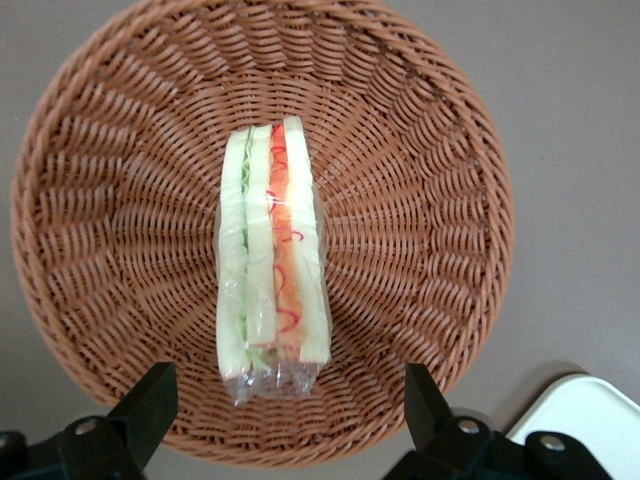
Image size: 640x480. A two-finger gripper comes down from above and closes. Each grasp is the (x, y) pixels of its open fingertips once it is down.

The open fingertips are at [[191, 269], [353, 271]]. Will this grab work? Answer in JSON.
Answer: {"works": true}

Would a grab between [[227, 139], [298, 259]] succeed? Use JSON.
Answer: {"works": false, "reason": "finger_hits_object"}

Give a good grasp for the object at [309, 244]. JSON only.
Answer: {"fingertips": [[193, 252], [342, 235]]}

